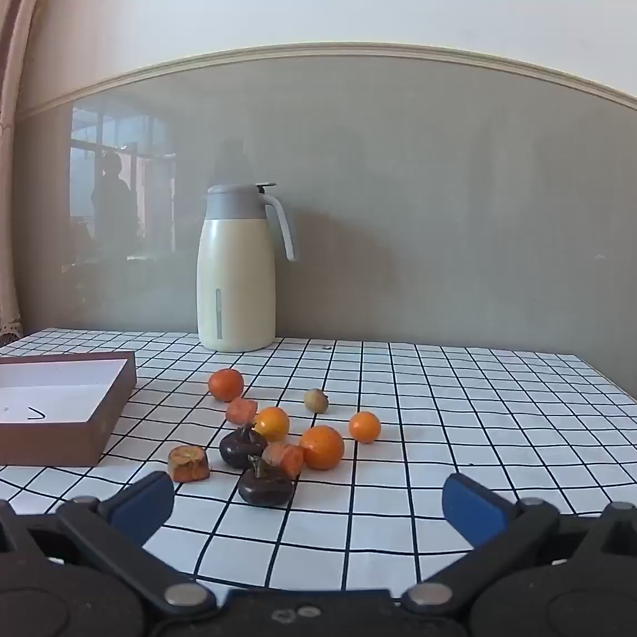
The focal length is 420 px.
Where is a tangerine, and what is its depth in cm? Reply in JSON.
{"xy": [321, 443], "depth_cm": 35.8}
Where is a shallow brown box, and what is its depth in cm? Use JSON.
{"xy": [49, 410], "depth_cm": 44.2}
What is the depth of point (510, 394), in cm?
53.5
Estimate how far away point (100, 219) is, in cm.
76.7
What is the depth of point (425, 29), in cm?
56.7
